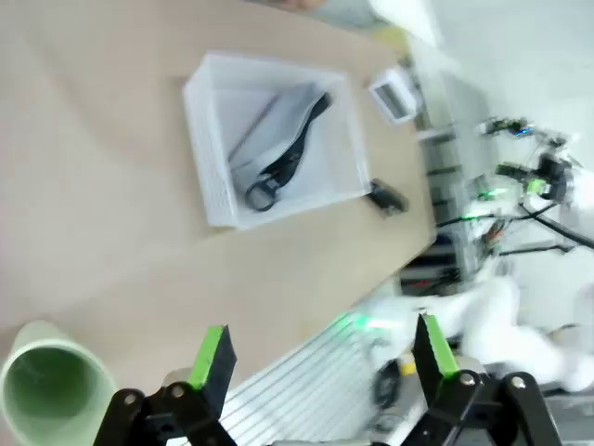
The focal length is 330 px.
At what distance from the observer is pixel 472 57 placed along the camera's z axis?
268.5cm

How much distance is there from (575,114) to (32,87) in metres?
3.48

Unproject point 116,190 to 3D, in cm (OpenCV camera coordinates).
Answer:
(-21.8, -5.7, 34.6)

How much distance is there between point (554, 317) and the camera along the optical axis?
2481 millimetres

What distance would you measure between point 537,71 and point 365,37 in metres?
2.69

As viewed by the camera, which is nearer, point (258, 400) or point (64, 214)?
point (64, 214)

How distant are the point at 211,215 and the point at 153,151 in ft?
0.37

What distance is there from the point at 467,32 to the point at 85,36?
11.545ft

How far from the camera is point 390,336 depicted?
0.90 m

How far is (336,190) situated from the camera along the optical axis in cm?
63.4

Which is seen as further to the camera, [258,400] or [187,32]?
[258,400]

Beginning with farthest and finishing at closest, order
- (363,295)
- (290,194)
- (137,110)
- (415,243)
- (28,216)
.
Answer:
(415,243) → (363,295) → (290,194) → (137,110) → (28,216)

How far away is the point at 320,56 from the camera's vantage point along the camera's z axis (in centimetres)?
64.3

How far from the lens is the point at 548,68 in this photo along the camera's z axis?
2212 millimetres

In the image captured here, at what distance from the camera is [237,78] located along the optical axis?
0.44 m

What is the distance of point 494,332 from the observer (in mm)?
672

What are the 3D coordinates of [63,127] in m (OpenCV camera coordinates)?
(-0.272, -0.127, 0.296)

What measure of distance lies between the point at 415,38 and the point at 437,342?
1495 millimetres

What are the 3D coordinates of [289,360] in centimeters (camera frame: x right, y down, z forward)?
(-3.3, 27.3, 72.4)

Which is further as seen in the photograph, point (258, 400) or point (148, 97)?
point (258, 400)

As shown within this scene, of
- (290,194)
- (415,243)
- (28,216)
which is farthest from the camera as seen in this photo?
(415,243)

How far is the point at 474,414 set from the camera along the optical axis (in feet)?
0.29

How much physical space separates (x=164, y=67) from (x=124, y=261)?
0.27m
